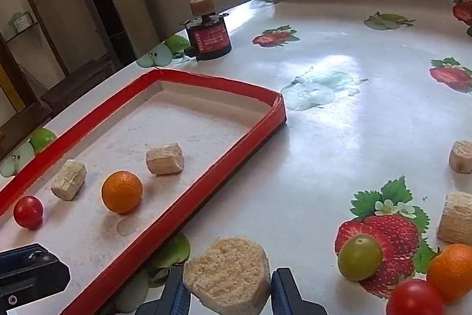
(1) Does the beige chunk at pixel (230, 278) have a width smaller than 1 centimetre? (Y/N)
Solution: N
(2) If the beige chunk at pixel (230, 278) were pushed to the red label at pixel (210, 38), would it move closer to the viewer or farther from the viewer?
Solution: Farther
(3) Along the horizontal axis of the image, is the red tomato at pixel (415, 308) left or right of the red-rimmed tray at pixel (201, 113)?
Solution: Right
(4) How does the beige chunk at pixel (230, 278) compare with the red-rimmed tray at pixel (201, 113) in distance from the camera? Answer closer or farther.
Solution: Closer
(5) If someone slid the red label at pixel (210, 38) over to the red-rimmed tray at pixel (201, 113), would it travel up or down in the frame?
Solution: Down
